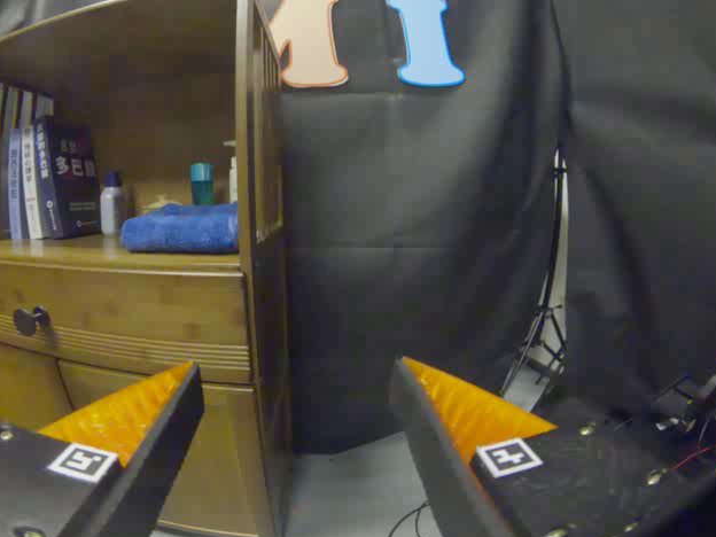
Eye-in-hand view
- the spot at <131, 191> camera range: 653mm
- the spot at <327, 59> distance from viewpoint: 669mm
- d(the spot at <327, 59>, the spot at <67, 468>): 829mm
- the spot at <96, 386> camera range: 367mm
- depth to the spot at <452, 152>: 756mm
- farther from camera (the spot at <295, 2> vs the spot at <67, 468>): the spot at <295, 2>
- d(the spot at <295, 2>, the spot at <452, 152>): 522mm
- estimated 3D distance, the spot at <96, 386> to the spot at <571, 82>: 1154mm
